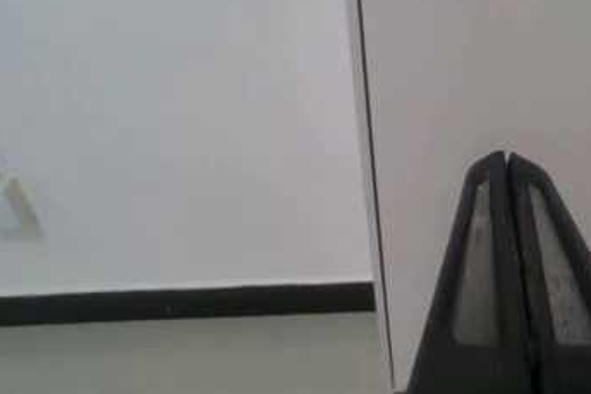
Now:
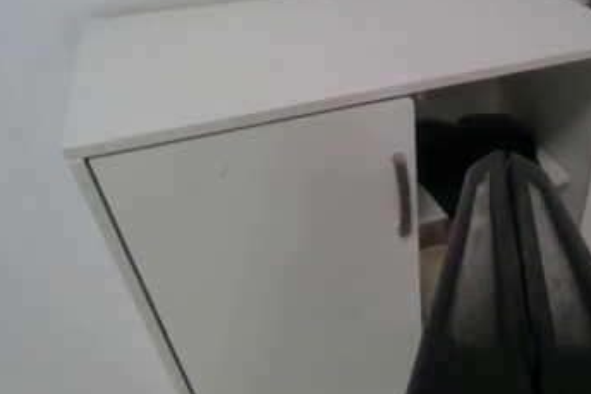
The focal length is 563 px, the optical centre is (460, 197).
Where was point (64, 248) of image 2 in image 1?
[301, 78]
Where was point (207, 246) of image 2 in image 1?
[442, 1]
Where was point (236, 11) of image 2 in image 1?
out of view
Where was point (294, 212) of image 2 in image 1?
out of view
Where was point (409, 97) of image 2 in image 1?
out of view
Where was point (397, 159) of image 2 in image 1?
out of view
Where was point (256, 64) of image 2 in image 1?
out of view
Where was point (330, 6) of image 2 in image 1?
out of view
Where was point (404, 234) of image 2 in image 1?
out of view
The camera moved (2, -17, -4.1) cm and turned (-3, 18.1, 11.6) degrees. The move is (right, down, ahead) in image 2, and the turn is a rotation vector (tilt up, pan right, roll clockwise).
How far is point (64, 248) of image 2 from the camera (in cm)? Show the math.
Same point in image 1: (301, 78)
Lens distortion: small
With the camera's turn undone = (301, 78) rotated by (3, -18.1, -11.6) degrees = (50, 85)
Parallax in y = 85 - 248 = -163 px
Pixels from centre = 85 - 197 = -112 px
Depth = (focal length · move down - pixels from centre · move ahead) / parallax = (563 · (-17) - (-112) · (-4.1)) / (-163) = (-9571 - 459.2) / (-163) = -10030.2 / (-163) = 61.5 cm
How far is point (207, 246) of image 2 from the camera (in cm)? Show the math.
Same point in image 1: (442, 1)
Lens distortion: small
With the camera's turn undone = (442, 1) rotated by (3, -18.1, -11.6) degrees = (207, -22)
Parallax in y = -22 - 246 = -268 px
Pixels from centre = -22 - 197 = -219 px
Depth = (focal length · move down - pixels from centre · move ahead) / parallax = (563 · (-17) - (-219) · (-4.1)) / (-268) = (-9571 - 897.9) / (-268) = -10468.9 / (-268) = 39.1 cm
